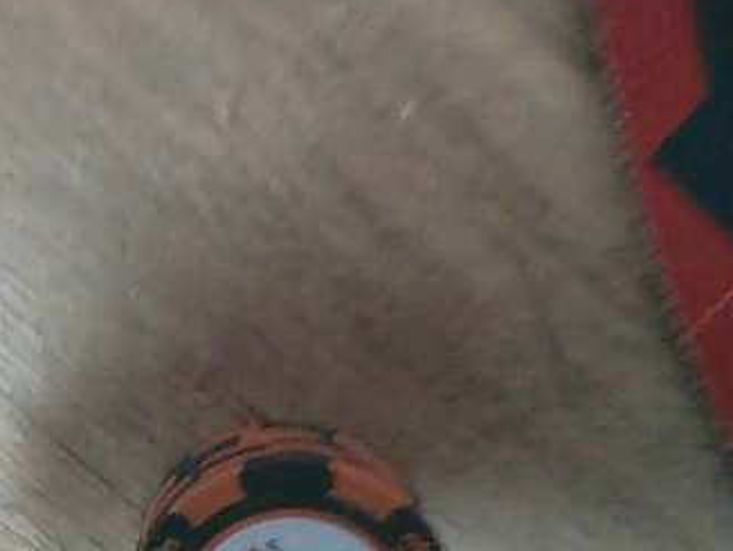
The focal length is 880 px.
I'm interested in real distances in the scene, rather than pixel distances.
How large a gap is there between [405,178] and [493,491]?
0.04 meters

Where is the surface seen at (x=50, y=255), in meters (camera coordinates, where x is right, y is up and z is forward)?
(-0.043, 0.003, 0.116)

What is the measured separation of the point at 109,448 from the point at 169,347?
0.056 ft

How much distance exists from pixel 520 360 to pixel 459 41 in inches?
1.71

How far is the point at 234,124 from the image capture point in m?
0.12

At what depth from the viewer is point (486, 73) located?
119mm

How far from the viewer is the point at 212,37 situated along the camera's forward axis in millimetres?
115

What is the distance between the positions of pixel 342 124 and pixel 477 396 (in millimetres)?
41

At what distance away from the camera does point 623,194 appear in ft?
0.40

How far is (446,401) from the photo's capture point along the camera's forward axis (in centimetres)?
12.3

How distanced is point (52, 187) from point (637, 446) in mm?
88

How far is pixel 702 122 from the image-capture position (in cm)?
11.9

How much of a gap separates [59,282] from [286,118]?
0.04 metres

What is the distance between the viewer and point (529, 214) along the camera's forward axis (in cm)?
12.1

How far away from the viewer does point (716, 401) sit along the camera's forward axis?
4.85 inches

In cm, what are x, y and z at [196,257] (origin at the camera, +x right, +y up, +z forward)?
(-2.3, 0.2, 11.8)

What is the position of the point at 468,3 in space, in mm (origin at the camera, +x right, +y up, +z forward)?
(13, 35, 117)

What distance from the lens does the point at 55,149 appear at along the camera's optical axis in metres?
0.12
